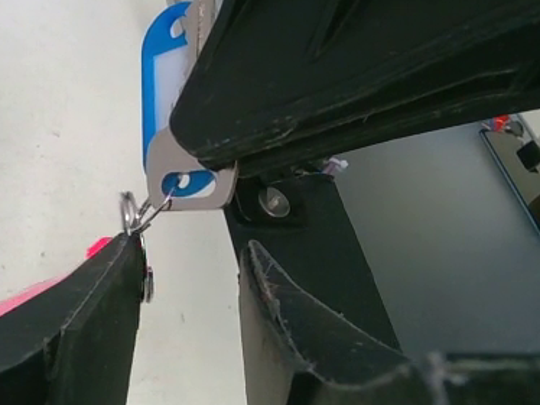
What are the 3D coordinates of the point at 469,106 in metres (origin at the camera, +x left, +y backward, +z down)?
(-0.035, -0.103, -0.017)

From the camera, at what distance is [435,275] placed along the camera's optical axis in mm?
552

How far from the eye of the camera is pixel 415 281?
1.741 feet

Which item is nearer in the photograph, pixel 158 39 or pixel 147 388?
pixel 158 39

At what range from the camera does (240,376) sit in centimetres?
37.9

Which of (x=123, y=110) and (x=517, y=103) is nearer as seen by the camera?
(x=517, y=103)

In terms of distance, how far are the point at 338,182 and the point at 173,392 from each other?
0.906 ft

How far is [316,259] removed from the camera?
1.568 ft

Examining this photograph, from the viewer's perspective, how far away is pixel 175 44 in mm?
140

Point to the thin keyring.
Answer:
(135, 213)

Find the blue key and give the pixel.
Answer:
(165, 97)

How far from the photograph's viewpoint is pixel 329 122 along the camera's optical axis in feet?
0.344

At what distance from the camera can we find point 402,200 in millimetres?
592

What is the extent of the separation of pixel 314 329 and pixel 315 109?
3.8 cm

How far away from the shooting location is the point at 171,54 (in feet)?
0.459

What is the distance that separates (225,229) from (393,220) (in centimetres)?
19.5

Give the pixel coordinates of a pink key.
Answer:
(15,301)

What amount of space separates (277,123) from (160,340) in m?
0.284

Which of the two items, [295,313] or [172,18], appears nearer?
[295,313]

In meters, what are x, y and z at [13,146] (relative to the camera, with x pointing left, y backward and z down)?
(0.179, -0.380, -0.039)
